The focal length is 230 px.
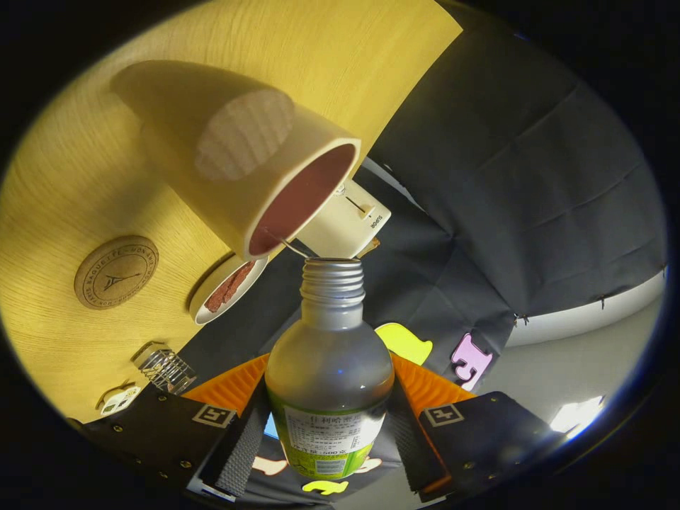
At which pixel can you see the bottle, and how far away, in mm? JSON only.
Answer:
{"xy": [329, 376], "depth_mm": 83}

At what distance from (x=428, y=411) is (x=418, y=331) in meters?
0.88

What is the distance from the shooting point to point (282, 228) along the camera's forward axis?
5.13 inches

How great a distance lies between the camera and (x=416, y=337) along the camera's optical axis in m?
0.84

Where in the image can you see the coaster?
(117, 272)

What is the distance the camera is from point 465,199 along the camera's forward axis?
2.906 ft

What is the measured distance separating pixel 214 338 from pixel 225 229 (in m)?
0.68

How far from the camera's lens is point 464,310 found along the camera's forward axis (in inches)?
38.31

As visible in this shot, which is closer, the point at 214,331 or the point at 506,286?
the point at 214,331

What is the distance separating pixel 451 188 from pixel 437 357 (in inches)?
33.10

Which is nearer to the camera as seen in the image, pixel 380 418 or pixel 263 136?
pixel 263 136

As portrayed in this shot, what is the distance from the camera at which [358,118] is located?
360mm

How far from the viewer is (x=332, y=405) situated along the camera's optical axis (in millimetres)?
79

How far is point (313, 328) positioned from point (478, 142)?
36.26 inches

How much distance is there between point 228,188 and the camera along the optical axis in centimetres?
6.7

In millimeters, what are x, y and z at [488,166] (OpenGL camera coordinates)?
(573, 398, -698)

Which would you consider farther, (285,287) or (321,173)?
(285,287)

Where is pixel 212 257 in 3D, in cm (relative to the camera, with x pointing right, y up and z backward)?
(-17.8, -0.2, -29.1)

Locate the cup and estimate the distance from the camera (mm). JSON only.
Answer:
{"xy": [241, 152], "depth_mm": 62}

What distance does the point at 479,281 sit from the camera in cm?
107.3

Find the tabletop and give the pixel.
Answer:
(64, 190)
